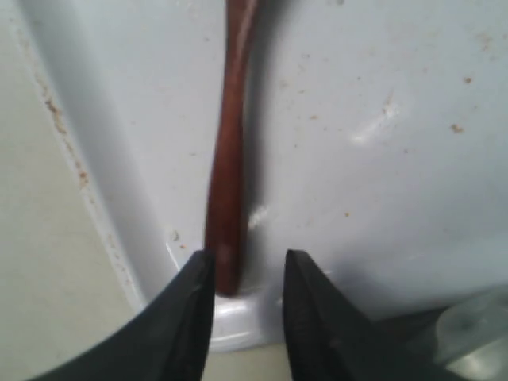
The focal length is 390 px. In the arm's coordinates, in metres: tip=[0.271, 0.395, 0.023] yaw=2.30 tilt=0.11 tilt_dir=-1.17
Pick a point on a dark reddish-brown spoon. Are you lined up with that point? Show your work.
Dark reddish-brown spoon: pixel (225, 232)
Spot straight below the gripper: (259, 231)
Gap right in the picture: about -0.011 m
Gap up in the picture: about 0.002 m
Picture right, in the arm's axes = (cos(yaw), sin(yaw)) = (cos(2.30), sin(2.30)) = (-0.666, 0.746)
Picture up, in the arm's axes = (-sin(yaw), cos(yaw)) = (-0.746, -0.666)
Move = gap right * picture right + gap up * picture up = -0.011 * (-0.666, 0.746) + 0.002 * (-0.746, -0.666) = (0.006, -0.010) m
New position = tip + move = (0.271, 0.395) + (0.006, -0.010) = (0.277, 0.385) m
Distance to move = sqrt(0.006^2 + (-0.010)^2) = 0.012 m
Lined up (within 0.02 m)? 0.012 < 0.02, so yes
